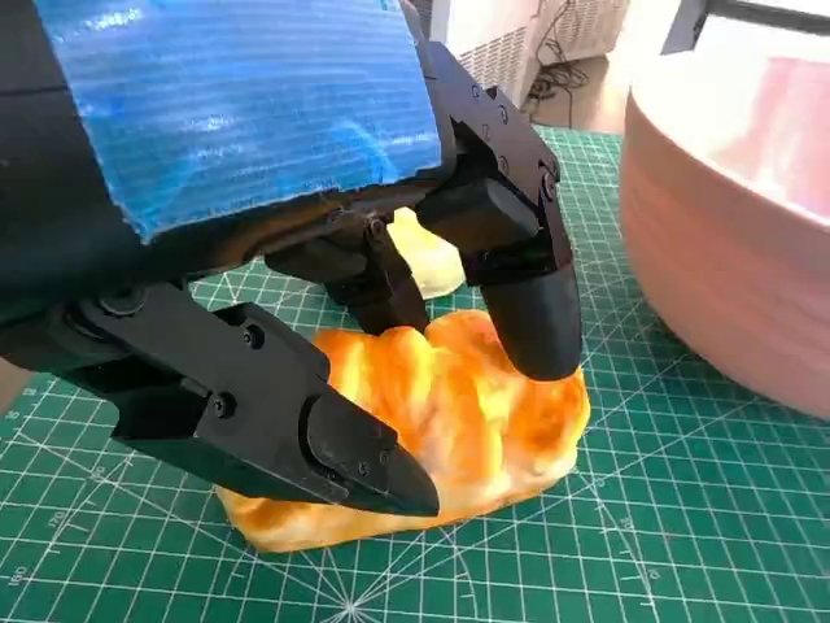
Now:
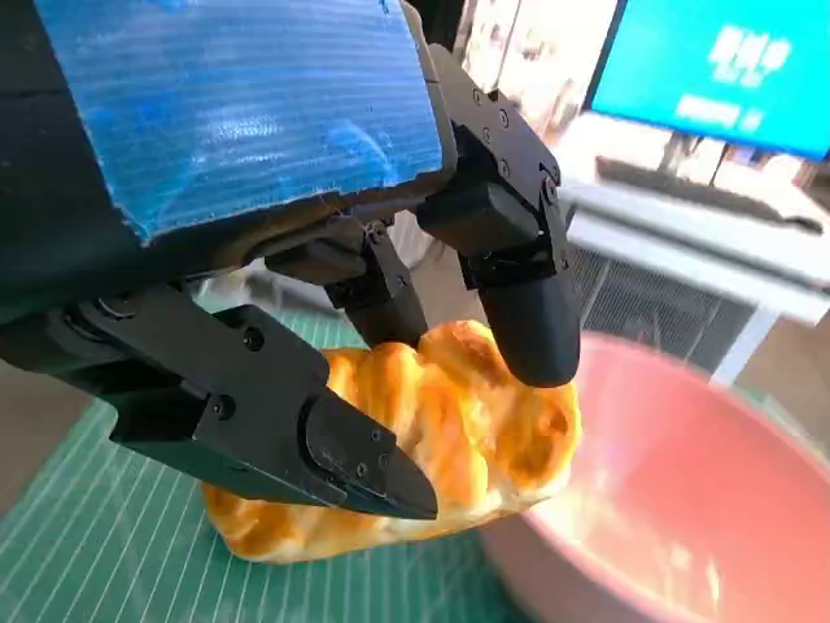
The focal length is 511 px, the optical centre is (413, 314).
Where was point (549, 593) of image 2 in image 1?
[754, 307]
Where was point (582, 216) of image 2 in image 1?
[719, 11]
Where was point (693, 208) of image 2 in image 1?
out of view
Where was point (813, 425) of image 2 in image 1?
out of view
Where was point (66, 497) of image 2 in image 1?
hidden
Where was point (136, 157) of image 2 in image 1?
on the gripper
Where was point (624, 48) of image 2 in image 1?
out of view
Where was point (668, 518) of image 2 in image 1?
out of view
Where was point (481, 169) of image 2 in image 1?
on the gripper
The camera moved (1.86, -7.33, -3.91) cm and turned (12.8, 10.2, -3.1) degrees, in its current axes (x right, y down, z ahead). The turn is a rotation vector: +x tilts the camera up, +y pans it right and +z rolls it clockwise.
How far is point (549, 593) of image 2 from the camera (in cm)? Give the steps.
Match in image 1: (754, 307)
Lens distortion: small
Corrected for the turn = (754, 307) rotated by (-12.8, -10.2, 3.1) degrees = (639, 433)
Parallax in y = 433 - 593 = -160 px
Pixels from centre = 433 - 314 = 119 px
Depth = (focal length × move down - pixels from centre × move ahead) / parallax = (511 × (-7.33) - 119 × (-3.91)) / (-160) = (-3745.63 - (-465.29)) / (-160) = -3280.34 / (-160) = 20.5 cm
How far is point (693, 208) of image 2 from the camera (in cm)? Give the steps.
Match in image 1: out of view, so can't triangulate
Estimated depth ≈ 100.5 cm
